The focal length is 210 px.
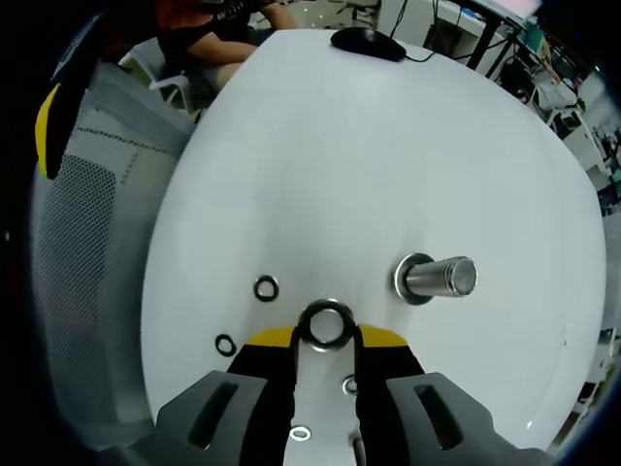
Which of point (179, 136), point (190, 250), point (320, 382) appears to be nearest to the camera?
point (320, 382)

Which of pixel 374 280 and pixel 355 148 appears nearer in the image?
pixel 374 280

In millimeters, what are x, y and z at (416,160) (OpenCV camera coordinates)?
(87, -68, 158)

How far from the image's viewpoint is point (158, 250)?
14.8 centimetres

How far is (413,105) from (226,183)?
208mm

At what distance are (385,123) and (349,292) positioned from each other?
155 millimetres

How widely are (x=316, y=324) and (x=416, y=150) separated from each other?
168mm

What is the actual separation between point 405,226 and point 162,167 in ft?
0.820

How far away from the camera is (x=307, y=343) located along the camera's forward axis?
0.410 ft

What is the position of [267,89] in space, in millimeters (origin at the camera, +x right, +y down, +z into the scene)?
(-57, -167, 184)

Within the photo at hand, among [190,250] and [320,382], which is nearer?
[320,382]

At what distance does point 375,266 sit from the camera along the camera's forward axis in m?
0.141

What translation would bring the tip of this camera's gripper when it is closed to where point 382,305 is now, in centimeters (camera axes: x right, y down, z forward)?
(4.2, -1.4, 0.9)

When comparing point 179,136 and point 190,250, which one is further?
point 179,136

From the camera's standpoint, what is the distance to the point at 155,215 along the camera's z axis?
0.164 meters

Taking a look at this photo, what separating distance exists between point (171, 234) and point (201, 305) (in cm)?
7.0

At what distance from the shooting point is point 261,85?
0.612 feet

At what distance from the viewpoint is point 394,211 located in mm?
149

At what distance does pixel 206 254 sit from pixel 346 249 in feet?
0.358

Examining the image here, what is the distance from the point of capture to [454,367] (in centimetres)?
11.9

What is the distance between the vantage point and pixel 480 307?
12.9 centimetres

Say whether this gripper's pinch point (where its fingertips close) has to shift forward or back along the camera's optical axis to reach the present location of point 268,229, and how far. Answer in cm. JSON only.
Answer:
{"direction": "forward", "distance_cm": 2.3}

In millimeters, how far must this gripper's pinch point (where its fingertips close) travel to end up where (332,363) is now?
28

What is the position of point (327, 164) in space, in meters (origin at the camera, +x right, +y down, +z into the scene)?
(0.008, -0.059, 0.159)

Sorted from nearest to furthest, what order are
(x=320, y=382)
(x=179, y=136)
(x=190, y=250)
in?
(x=320, y=382) → (x=190, y=250) → (x=179, y=136)

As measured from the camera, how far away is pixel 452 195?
0.151 metres

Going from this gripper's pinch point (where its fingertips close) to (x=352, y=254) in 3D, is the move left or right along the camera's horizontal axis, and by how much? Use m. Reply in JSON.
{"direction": "right", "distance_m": 0.020}
